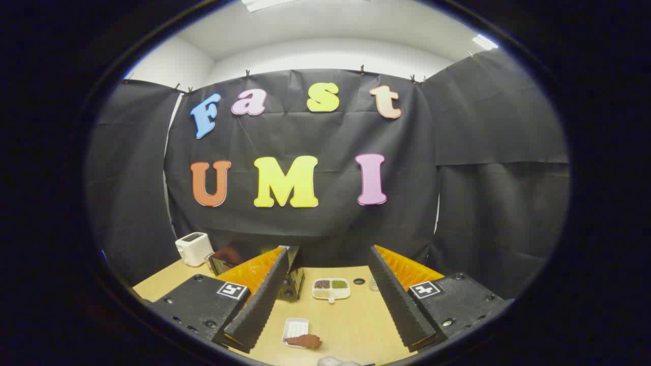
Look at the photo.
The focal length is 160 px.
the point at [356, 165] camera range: 86.8 centimeters.
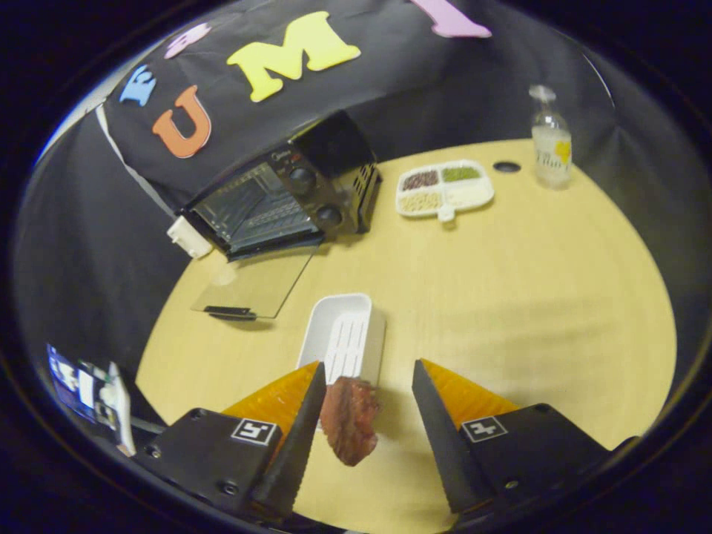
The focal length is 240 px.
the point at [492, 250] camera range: 25.6 centimeters.
